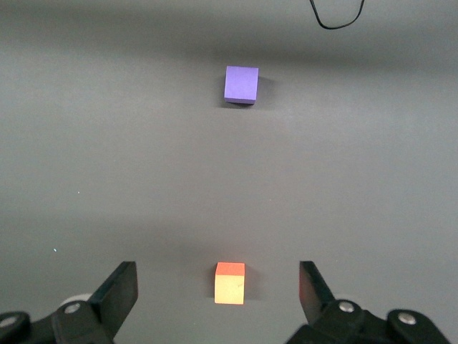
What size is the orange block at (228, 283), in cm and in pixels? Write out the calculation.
Real span ≈ 8.4 cm
Edges: (228, 303), (230, 262)
Span in pixels = √((230 − 228)² + (303 − 262)²) = 41 px
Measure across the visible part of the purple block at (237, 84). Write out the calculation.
Real span ≈ 6.1 cm
Edges: (225, 84), (257, 86)
Span in pixels = √((257 − 225)² + (86 − 84)²) = 32 px
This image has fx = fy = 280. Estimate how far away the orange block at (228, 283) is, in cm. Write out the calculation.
Distance from the camera = focal length × real span / span in pixels = 280 × 8.4 / 41 = 57.4 cm
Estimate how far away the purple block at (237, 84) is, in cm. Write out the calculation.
Distance from the camera = focal length × real span / span in pixels = 280 × 6.1 / 32 = 53.4 cm
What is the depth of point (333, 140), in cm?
58.6
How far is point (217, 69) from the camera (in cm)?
58.0
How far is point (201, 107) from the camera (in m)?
0.590
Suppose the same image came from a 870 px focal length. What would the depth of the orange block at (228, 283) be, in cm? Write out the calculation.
Distance from the camera = focal length × real span / span in pixels = 870 × 8.4 / 41 = 178.2 cm
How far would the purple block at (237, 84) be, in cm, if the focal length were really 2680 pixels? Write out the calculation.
Distance from the camera = focal length × real span / span in pixels = 2680 × 6.1 / 32 = 510.9 cm
